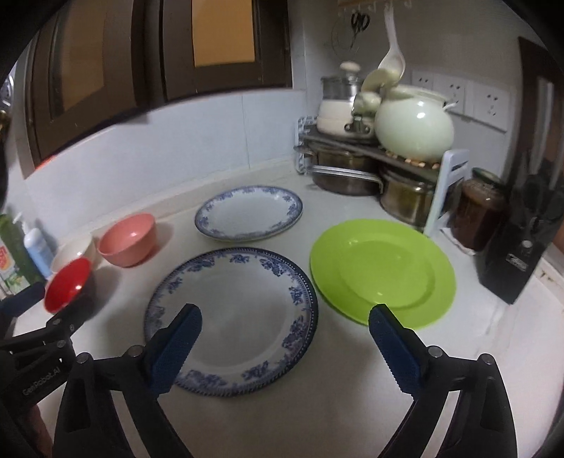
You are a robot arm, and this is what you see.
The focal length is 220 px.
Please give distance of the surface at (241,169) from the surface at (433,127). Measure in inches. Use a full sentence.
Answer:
The straight-line distance between the surface at (241,169) and the surface at (433,127) is 17.1 inches.
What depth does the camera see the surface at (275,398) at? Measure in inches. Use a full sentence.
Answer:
From the viewpoint of this photo, the surface at (275,398) is 6.5 inches away.
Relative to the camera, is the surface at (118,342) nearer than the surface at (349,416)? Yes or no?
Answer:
No.
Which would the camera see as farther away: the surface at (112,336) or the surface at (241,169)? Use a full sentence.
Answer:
Measured from the camera, the farther of the surface at (112,336) and the surface at (241,169) is the surface at (241,169).
